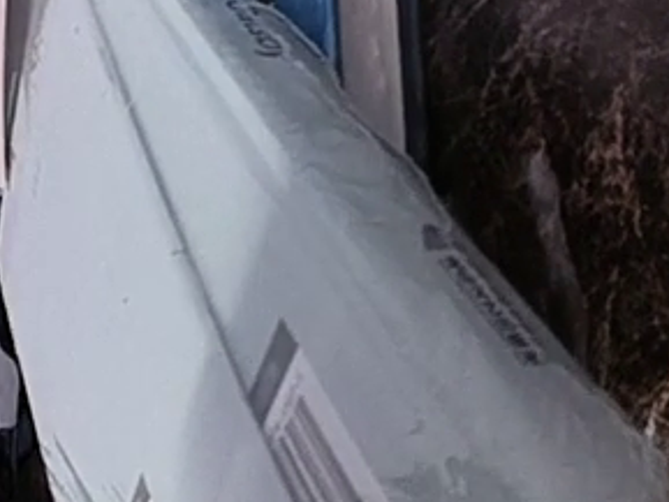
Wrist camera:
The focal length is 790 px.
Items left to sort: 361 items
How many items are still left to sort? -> There are 361 items left to sort.
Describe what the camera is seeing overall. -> A large pale item with a glossy, wrapped-looking surface fills most of the view, with some dark lettering along one side. Behind it are a bit of blue and a pale upright strip, and to the right is a dark, brownish, rough-textured area. The picture is fairly blurry.
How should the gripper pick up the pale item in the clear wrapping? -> Grip it gently but firmly around its body rather than by the loose film, so the wrapping doesn't tear or slip.
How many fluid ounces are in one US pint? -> 16 US fluid ounces
Guess how far the surface at (302, 204) is from the lens. Answer in cm. -> approx. 9.2 centimetres
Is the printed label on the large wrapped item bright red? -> No, the printing on it is grey and white.
